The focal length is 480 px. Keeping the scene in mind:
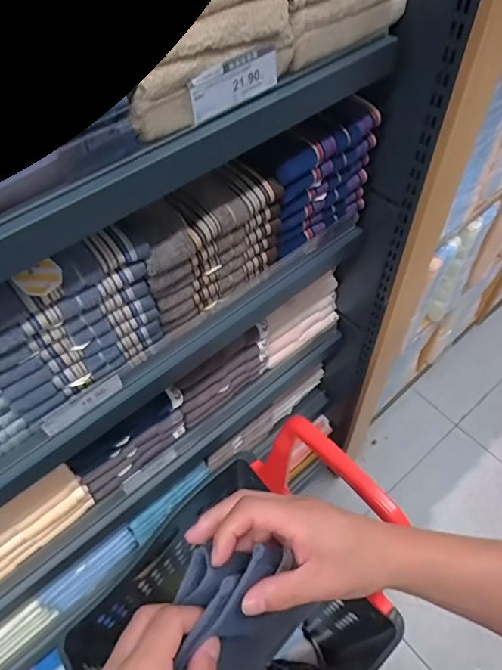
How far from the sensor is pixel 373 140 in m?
0.650

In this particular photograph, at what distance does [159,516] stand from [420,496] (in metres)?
0.954

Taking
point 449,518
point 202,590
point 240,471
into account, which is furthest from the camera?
point 449,518

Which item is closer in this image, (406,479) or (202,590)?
(202,590)

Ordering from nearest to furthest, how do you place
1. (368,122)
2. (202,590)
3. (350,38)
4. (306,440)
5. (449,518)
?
(202,590)
(350,38)
(368,122)
(306,440)
(449,518)

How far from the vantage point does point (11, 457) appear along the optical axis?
559 mm

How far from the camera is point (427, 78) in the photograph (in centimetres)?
57.2

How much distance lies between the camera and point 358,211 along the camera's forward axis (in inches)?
29.50

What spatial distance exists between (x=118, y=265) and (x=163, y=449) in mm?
446

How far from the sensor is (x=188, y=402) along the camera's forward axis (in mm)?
799

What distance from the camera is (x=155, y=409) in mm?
744

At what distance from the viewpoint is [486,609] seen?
349 millimetres

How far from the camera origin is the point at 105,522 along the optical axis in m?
0.828

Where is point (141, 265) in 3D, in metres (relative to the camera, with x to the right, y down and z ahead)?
(-0.114, -0.073, 0.499)

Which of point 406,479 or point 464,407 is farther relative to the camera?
point 464,407

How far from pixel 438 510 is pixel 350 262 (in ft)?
3.522

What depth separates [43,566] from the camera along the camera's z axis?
31.38 inches

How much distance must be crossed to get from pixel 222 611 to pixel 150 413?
436 mm

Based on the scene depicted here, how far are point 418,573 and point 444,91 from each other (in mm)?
527

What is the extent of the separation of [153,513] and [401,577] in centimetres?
71.7

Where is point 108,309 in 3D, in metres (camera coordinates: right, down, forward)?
(-0.153, -0.027, 0.512)

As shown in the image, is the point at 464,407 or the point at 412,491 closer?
the point at 412,491

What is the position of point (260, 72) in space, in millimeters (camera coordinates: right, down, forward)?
(9, -245, 445)
